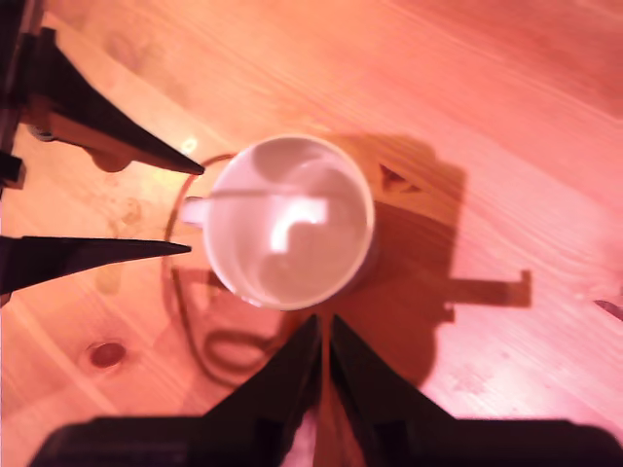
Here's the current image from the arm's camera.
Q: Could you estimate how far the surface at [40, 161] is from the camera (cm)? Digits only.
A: 34.5
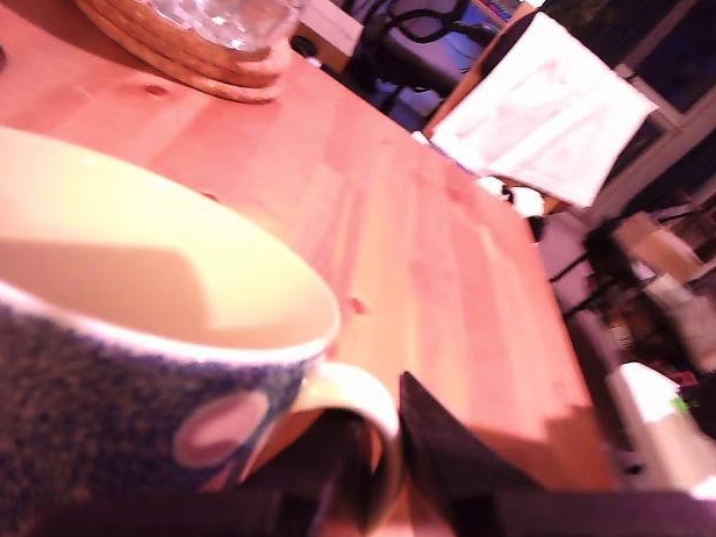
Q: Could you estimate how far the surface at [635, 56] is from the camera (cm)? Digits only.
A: 368.6
